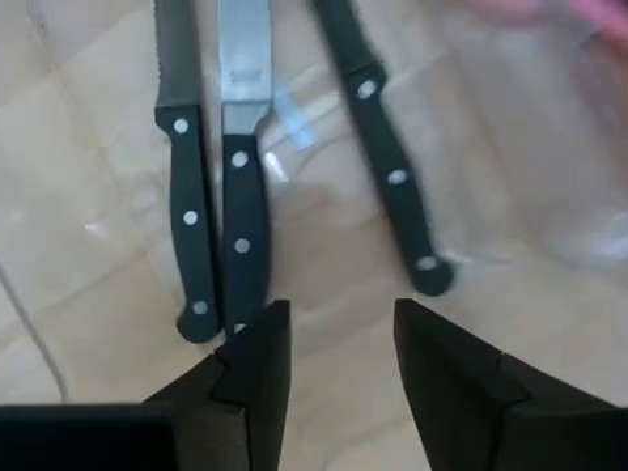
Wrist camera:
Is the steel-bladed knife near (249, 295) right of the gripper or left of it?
Left.

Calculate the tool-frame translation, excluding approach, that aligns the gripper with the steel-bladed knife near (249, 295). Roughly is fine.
Left: 3 centimetres, down: 3 centimetres.

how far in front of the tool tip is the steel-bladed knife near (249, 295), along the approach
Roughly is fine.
~7 centimetres.

